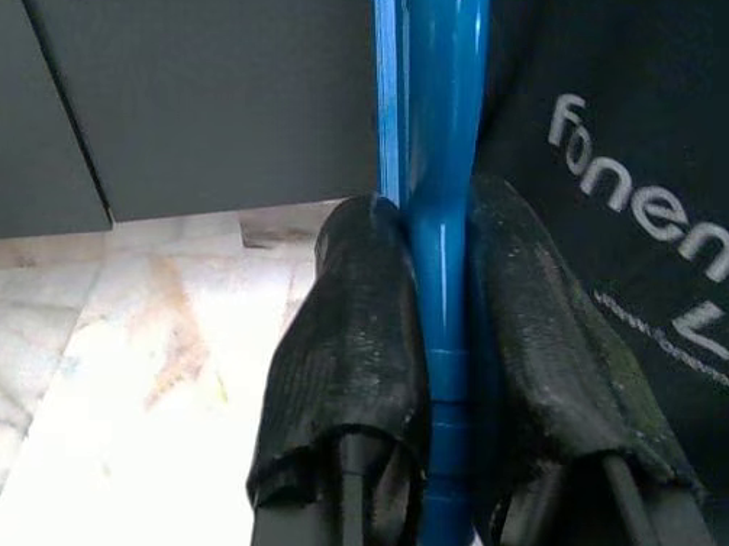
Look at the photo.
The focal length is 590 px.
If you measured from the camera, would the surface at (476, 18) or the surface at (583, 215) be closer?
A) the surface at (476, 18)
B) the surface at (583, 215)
A)
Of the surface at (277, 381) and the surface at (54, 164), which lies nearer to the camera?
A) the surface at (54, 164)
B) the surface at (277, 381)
B)
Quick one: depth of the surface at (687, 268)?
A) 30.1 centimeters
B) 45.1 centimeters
A)
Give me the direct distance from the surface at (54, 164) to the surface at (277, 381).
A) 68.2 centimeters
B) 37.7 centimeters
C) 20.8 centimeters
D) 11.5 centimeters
A)
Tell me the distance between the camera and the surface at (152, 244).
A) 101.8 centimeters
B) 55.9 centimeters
A)
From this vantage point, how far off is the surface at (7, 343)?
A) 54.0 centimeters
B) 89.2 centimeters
B)
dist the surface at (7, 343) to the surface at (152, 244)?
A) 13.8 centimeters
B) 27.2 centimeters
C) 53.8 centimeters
B)
